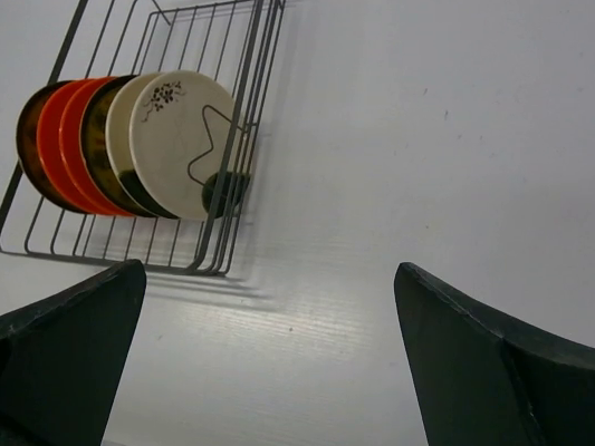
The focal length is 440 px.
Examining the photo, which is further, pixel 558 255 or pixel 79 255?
pixel 79 255

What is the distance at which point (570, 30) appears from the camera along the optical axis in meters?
0.43

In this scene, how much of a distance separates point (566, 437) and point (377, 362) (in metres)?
0.34

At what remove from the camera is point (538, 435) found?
0.07 m

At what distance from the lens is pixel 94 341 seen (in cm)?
11.1

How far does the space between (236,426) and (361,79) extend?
381 mm

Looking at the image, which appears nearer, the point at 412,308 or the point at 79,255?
the point at 412,308

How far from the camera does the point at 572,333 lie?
0.35 metres

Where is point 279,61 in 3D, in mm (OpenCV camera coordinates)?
(-22, -197, 532)

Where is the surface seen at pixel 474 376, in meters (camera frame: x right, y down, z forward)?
(0.036, 0.031, 0.089)

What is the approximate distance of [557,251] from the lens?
1.228 feet

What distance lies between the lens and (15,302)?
0.53 metres

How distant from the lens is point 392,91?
0.47 metres

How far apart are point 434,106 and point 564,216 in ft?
0.53

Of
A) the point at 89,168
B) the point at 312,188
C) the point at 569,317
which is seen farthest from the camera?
the point at 312,188

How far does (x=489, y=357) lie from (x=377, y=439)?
329 mm

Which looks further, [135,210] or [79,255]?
[79,255]

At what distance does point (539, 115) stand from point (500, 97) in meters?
0.04

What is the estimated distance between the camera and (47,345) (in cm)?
9.0

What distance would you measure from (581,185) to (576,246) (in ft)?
0.18

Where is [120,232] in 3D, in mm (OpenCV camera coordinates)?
(-214, 11, 520)

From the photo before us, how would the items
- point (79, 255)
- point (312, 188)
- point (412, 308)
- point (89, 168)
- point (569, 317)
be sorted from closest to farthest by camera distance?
point (412, 308) < point (569, 317) < point (89, 168) < point (312, 188) < point (79, 255)

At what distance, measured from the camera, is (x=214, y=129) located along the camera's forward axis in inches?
18.08
